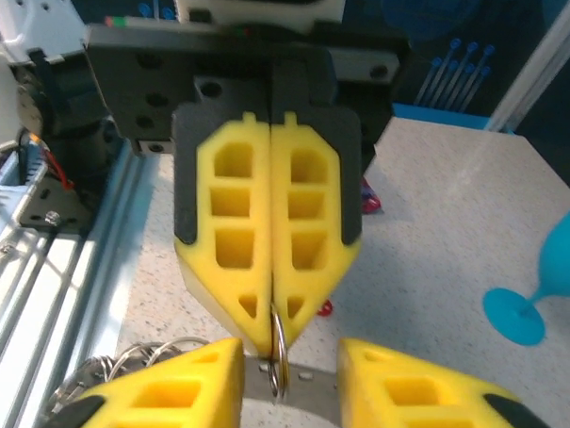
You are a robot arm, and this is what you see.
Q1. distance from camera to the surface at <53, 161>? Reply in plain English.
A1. The range from the camera to the surface at <53, 161> is 39.3 cm.

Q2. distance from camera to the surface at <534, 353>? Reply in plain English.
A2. The range from the camera to the surface at <534, 353> is 39.8 cm.

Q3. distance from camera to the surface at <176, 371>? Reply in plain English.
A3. The range from the camera to the surface at <176, 371> is 7.2 cm.

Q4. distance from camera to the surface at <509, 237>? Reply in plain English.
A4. The range from the camera to the surface at <509, 237> is 52.8 cm.

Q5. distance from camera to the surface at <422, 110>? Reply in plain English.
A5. The range from the camera to the surface at <422, 110> is 78.2 cm.

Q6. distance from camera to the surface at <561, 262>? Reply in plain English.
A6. The range from the camera to the surface at <561, 262> is 33.5 cm.

